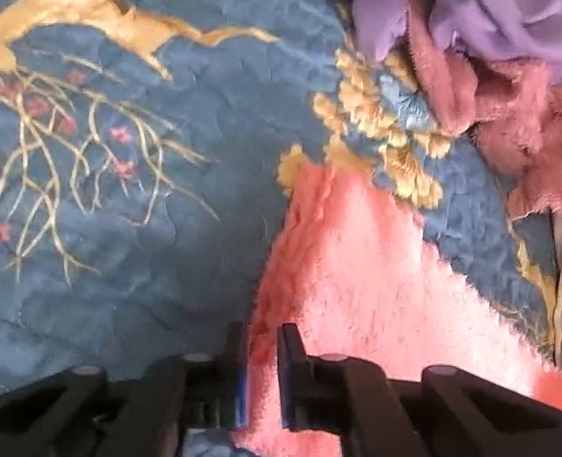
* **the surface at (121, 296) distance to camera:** 20.9cm
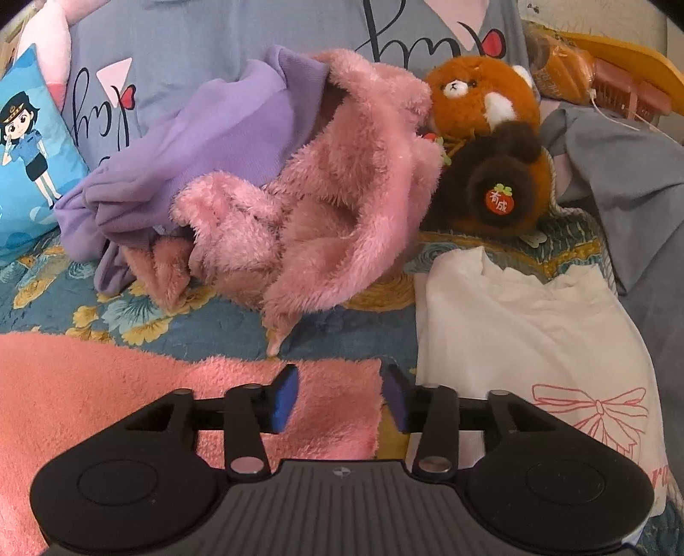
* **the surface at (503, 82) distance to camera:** 24.8cm
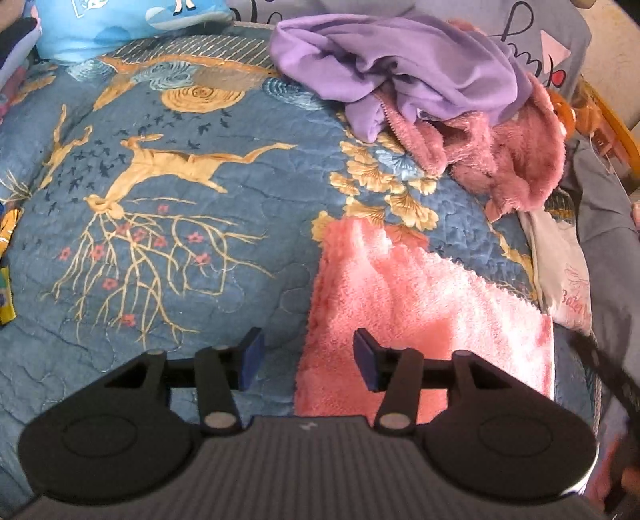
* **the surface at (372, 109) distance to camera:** 30.9cm
